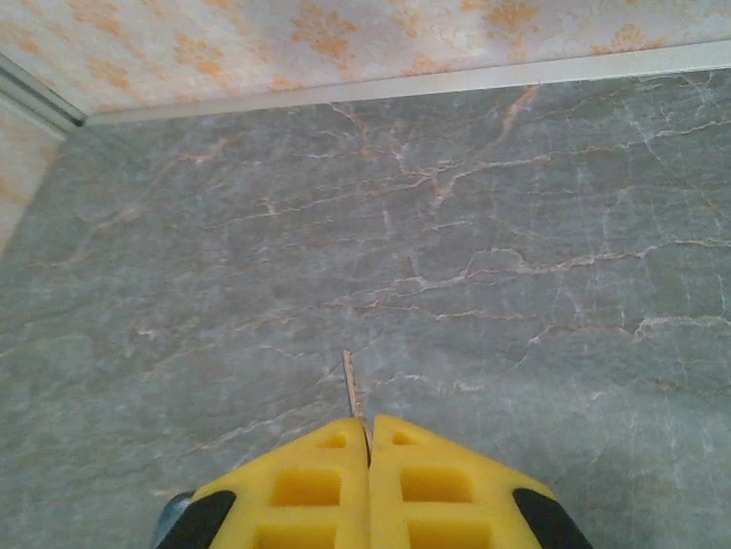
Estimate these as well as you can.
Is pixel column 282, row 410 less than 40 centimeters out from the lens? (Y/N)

Y

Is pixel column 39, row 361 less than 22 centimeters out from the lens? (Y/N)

N

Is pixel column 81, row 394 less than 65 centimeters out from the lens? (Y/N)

Y

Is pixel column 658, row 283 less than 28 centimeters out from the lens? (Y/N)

Y

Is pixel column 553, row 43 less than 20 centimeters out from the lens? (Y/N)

N

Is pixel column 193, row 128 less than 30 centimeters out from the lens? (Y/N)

N

